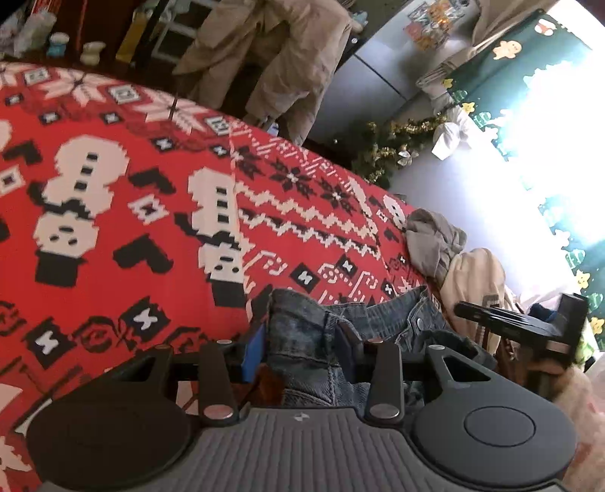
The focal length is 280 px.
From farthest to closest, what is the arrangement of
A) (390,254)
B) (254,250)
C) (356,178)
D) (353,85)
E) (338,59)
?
(353,85) > (338,59) > (356,178) > (390,254) > (254,250)

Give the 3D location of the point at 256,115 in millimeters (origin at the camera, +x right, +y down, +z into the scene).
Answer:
(-180, -592, 1003)

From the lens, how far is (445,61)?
1053mm

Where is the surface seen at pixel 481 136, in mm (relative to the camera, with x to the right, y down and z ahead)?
(834, -598, 1019)

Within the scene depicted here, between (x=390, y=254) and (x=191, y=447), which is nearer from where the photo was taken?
(x=191, y=447)

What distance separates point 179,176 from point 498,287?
53.3 cm

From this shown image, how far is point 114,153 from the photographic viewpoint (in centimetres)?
19.4

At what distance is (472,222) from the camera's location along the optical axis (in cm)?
116.6

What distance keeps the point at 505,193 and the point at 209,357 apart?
1375 millimetres

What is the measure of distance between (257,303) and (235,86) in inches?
44.86

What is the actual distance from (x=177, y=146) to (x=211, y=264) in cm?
13.8

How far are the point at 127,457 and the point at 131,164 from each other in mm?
235

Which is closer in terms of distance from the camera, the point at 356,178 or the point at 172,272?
the point at 172,272

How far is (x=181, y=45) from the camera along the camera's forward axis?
3.835 feet

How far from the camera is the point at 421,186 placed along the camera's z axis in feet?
4.63

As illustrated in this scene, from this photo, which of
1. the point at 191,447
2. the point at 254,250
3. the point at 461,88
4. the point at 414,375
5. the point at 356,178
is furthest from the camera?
the point at 461,88

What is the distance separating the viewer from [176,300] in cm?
17.9

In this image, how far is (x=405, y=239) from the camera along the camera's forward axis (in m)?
0.49

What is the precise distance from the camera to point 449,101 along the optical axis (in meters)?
1.21

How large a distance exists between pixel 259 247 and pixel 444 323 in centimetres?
32.9

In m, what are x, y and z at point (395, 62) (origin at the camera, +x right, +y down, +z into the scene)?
(0.516, -1.120, 1.206)

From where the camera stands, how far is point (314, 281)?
0.28 meters

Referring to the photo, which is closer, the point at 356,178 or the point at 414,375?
the point at 414,375
